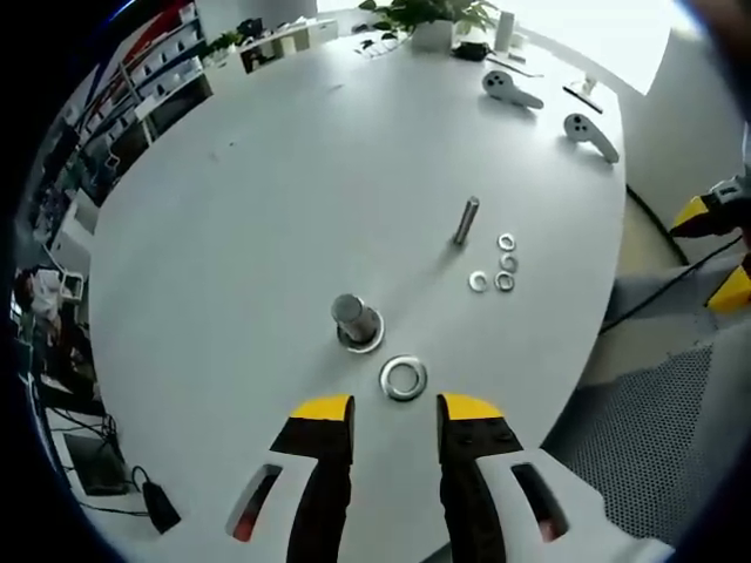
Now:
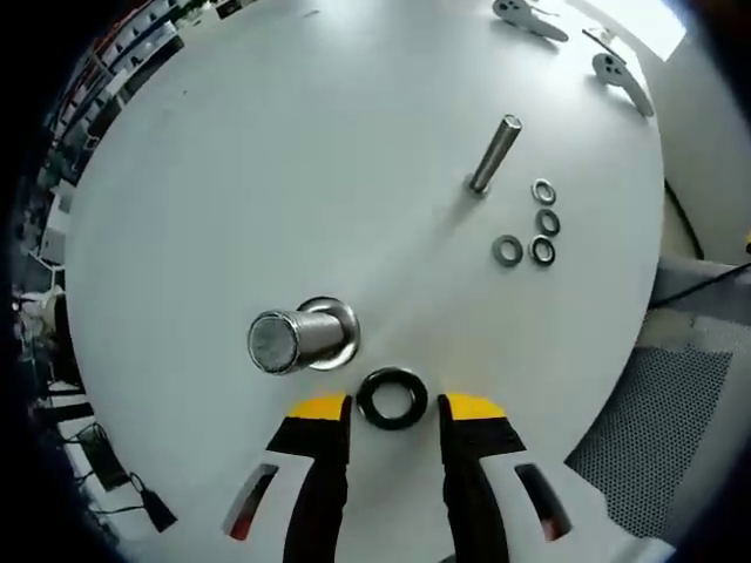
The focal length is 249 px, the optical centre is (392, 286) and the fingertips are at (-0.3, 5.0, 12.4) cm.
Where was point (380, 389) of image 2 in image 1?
[395, 371]
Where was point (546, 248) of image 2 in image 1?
[507, 280]
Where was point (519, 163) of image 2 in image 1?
[489, 222]
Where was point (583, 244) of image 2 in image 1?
[540, 279]
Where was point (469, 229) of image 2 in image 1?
[452, 269]
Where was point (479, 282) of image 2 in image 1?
[457, 306]
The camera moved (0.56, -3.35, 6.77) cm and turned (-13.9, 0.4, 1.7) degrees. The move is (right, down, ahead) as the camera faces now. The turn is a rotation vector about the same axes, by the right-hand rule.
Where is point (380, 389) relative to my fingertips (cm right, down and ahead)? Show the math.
In image 1: (395, 371)
Lens distortion: small
Without the rotation = (395, 371) rotated by (13.9, -0.4, -1.7) degrees = (395, 307)
Disparity in y = 307 − 389 = -82 px
Pixels from centre = 307 − 286 = 21 px
Depth = (focal length × move down − pixels from centre × move ahead) / disparity = (249 × (-3.35) − 21 × 6.77) / (-82) = (-834.15 − 142.17) / (-82) = -976.32 / (-82) = 11.9 cm
Right of the camera ≈ -0.6 cm
Down from the camera ≈ 5.2 cm
Offset = (right, down, depth) − fingertips = (-0.6, 5.2, 11.9) − (-0.3, 5.0, 12.4) = (-0.3, 0.2, -0.5) cm
Between the fingers? yes
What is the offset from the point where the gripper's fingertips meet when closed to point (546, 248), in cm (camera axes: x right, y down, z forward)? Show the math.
In image 1: (507, 280)
Lens distortion: too large to triangulate
Depth by eye ≈ 13.1 cm
Right of the camera ≈ 9.5 cm
Down from the camera ≈ -2.4 cm
Offset = (right, down, depth) − fingertips = (9.5, -2.4, 13.1) − (-0.3, 5.0, 12.4) = (9.8, -7.4, 0.7) cm
Between the fingers? no
